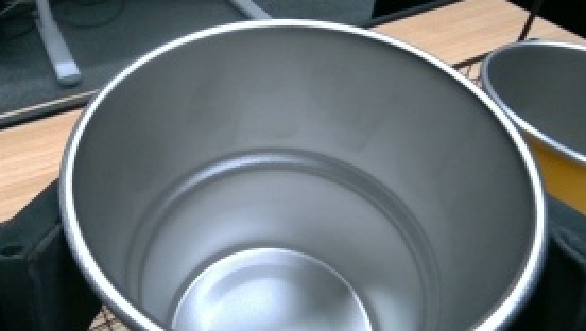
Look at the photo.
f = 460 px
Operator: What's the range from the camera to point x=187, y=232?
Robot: ~11.3 centimeters
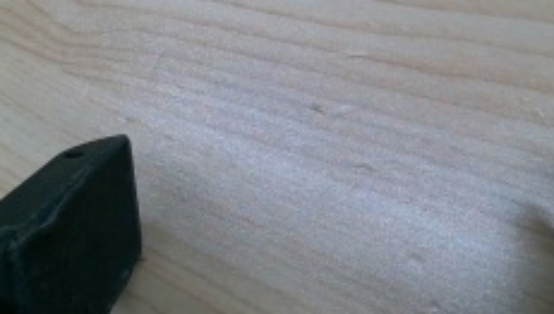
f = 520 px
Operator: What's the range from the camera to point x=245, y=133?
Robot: ~11.2 centimeters
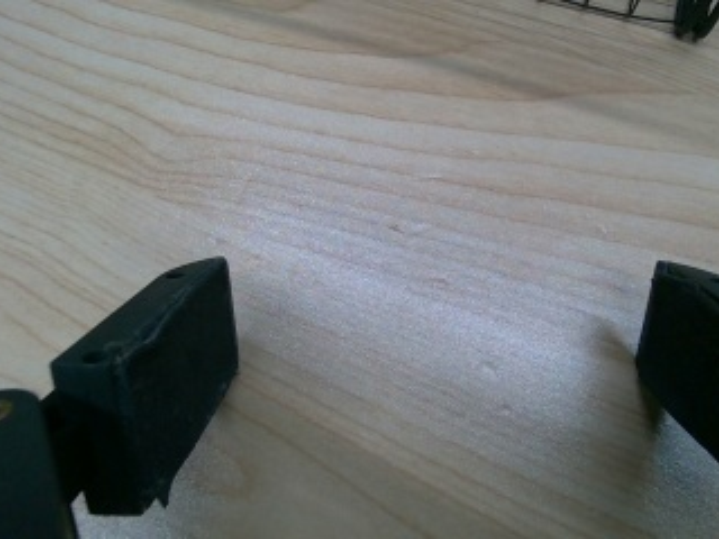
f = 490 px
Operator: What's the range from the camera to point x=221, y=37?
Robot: ~14.7 centimeters
